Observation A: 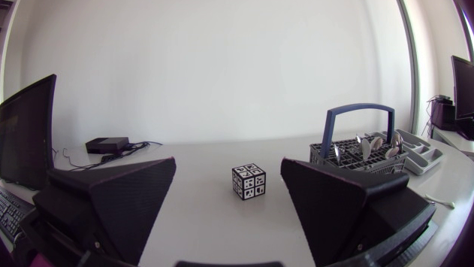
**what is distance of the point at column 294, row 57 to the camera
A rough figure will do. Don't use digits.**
Seven hundred thirty-six millimetres.

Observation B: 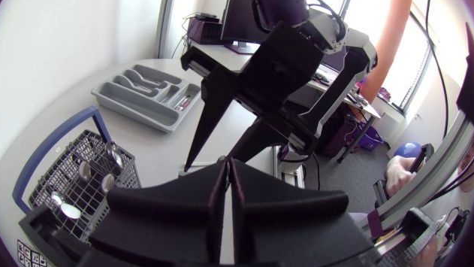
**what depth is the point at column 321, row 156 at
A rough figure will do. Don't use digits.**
One thousand seven hundred sixty-eight millimetres.

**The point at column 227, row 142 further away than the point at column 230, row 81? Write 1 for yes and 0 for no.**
1

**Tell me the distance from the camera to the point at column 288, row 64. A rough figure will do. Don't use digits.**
One hundred four millimetres.

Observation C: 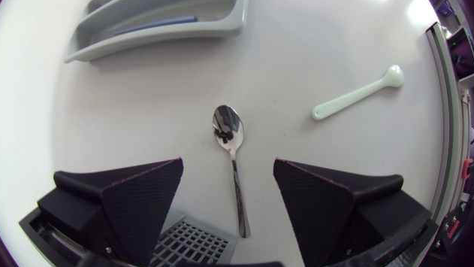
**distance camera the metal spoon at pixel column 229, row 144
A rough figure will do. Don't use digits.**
One hundred sixty millimetres.

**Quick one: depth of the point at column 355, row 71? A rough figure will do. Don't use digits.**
One hundred thirty-five millimetres.

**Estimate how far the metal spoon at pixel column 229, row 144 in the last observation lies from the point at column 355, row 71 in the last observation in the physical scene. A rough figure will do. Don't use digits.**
One hundred forty-nine millimetres.

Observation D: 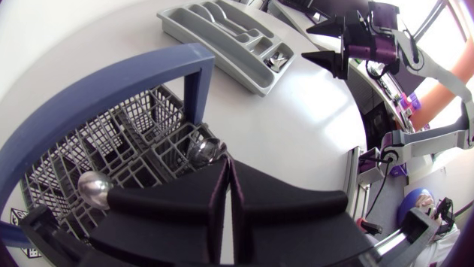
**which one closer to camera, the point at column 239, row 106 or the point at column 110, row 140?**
The point at column 110, row 140.

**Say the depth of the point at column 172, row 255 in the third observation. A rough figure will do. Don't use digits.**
One hundred six millimetres.

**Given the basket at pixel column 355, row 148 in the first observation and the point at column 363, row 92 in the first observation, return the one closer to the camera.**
The basket at pixel column 355, row 148 in the first observation.

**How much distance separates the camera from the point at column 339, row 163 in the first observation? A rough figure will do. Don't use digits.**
Two hundred fifty millimetres.

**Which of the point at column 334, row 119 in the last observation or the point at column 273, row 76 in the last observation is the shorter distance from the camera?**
The point at column 273, row 76 in the last observation.

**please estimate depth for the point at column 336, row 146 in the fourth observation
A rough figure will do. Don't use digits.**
Four hundred fifteen millimetres.

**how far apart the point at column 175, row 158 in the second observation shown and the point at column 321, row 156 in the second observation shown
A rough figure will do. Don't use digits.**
One thousand seven hundred sixty-five millimetres.

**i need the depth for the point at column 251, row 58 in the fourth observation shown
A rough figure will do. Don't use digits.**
Three hundred eighty-nine millimetres.

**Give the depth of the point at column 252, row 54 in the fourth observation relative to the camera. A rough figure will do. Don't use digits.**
Three hundred eighty-two millimetres.

